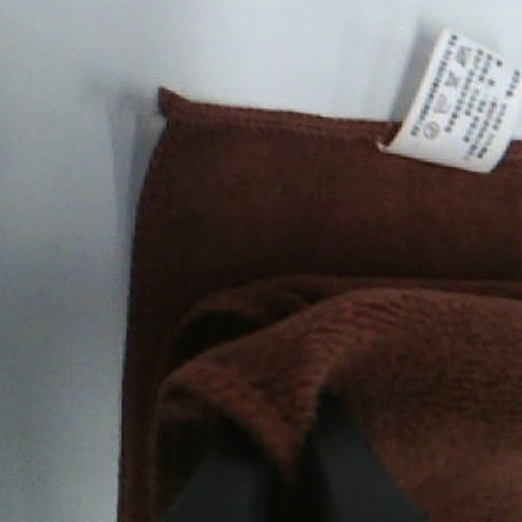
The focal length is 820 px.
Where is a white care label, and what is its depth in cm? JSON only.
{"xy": [459, 102], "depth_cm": 18.0}
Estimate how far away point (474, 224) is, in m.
0.197
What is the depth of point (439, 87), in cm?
17.9
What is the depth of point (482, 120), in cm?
18.2
